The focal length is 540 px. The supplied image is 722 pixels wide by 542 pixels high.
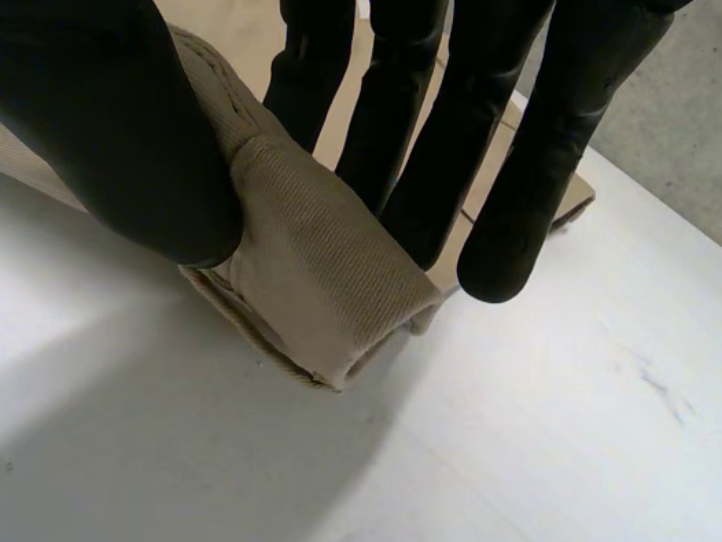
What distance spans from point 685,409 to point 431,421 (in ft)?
0.60

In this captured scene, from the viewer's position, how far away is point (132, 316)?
0.17 m

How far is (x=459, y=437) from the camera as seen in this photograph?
8.04 inches

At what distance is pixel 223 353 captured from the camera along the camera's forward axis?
0.579 feet

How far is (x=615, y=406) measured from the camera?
27.1 cm

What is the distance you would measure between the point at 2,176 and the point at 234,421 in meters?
0.12

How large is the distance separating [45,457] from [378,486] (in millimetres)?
97

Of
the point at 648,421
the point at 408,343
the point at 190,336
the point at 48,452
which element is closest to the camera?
the point at 48,452

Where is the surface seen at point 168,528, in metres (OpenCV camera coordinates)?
(-0.048, 0.065, 0.131)

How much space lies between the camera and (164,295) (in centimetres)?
18.1

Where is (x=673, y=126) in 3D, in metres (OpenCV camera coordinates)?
(0.331, -0.153, 0.596)

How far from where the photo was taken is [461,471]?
19.3cm

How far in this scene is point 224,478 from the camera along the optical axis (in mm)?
147

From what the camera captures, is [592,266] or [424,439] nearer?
[424,439]

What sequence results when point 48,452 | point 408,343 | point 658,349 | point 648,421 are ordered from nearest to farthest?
1. point 48,452
2. point 408,343
3. point 648,421
4. point 658,349

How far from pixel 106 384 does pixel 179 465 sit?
3.2cm

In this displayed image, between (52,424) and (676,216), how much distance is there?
645 mm

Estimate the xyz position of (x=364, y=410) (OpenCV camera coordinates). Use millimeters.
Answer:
(1, 49, 190)

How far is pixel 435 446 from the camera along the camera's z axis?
0.640 feet

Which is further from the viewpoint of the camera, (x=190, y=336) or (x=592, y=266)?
(x=592, y=266)

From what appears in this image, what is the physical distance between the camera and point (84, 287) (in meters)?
0.17

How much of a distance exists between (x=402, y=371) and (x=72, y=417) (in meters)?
0.12

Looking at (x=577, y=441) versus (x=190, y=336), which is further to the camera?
(x=577, y=441)
